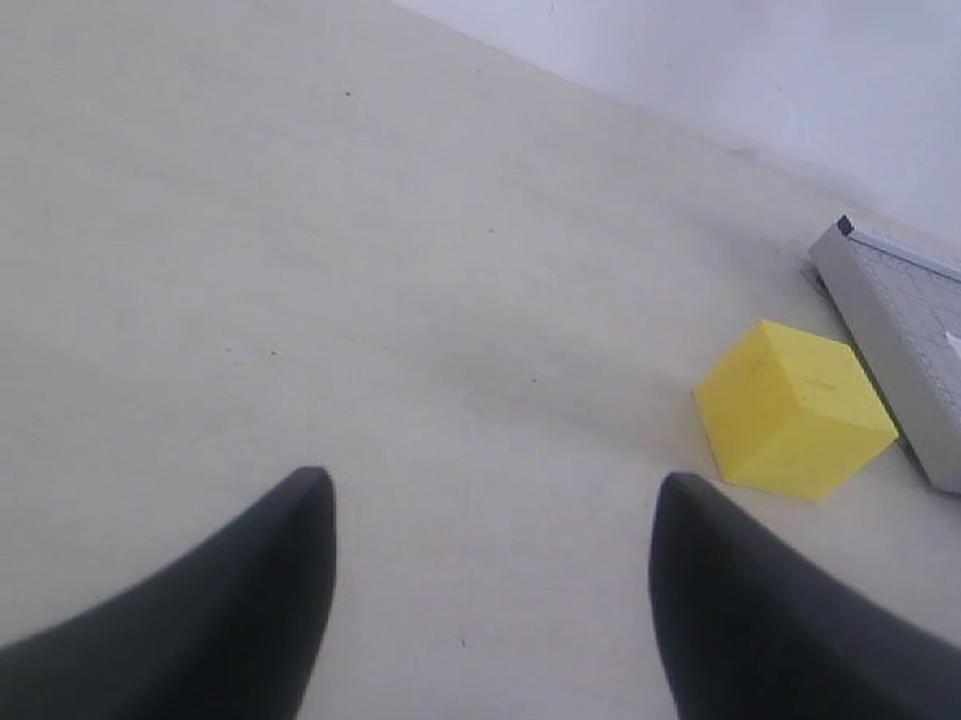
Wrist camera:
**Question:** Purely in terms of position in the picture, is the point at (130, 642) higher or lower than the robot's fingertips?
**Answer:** lower

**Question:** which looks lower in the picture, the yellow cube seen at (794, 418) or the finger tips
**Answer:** the finger tips

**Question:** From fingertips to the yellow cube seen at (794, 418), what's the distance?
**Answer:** 26.8 cm

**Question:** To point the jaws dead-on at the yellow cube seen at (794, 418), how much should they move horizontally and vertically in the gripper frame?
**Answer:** right by 13.8 cm, down by 8.4 cm

